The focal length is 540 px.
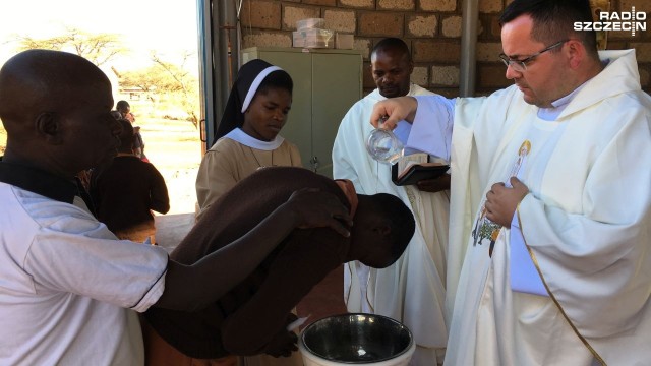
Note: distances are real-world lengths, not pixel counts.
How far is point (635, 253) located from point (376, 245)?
85 centimetres

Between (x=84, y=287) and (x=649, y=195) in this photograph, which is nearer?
(x=84, y=287)

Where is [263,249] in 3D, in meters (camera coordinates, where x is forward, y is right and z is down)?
(1.24, -0.14, 0.15)

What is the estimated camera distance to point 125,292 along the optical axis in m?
1.16

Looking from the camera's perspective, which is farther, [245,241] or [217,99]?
[217,99]

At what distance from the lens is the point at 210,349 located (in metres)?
1.45

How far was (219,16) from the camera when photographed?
565cm

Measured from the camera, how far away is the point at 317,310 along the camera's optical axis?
4.70 metres

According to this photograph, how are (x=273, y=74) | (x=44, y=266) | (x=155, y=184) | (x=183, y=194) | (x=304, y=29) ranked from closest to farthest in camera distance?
(x=44, y=266), (x=273, y=74), (x=155, y=184), (x=304, y=29), (x=183, y=194)

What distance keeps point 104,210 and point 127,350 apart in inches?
96.0

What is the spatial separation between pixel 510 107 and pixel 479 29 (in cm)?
480

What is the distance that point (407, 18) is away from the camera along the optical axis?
262 inches

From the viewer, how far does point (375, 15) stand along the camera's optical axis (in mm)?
6504

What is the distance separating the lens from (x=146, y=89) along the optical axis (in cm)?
884

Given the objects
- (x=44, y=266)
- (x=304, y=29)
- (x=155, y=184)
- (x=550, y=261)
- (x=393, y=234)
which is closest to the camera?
(x=44, y=266)

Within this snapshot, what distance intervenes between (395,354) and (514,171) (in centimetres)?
104

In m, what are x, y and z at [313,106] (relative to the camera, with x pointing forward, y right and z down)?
(5.73, -0.12, -0.81)

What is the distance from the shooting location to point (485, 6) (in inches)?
267

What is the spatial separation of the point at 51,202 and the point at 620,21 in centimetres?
722

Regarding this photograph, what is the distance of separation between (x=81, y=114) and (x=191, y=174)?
26.9 ft

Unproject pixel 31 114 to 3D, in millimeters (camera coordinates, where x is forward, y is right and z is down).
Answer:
(1182, -644, -150)

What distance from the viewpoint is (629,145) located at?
5.67 feet

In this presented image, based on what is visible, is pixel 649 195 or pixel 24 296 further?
pixel 649 195
